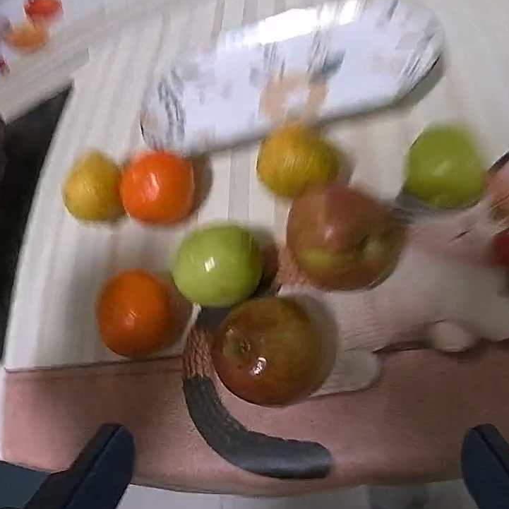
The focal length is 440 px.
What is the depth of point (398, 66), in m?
0.329
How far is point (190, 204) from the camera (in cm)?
33.2
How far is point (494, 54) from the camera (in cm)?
31.9
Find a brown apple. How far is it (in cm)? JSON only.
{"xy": [265, 345], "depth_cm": 23.7}
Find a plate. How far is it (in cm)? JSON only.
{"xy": [313, 65], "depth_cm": 36.0}
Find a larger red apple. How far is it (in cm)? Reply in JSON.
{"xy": [344, 237], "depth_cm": 23.9}
